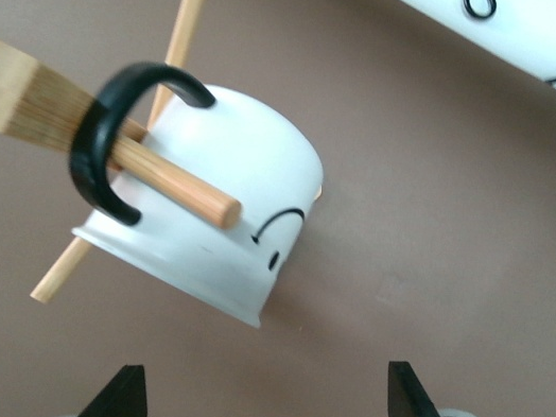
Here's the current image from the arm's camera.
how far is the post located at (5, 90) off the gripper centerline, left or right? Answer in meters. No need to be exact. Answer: 0.08 meters to the left
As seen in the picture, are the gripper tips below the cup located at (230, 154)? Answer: yes
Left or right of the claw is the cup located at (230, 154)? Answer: left
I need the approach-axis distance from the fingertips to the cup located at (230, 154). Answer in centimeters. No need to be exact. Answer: 1 centimeter
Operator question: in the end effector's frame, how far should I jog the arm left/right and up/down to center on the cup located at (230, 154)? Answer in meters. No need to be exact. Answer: 0.02 meters to the left, 0.09 meters up
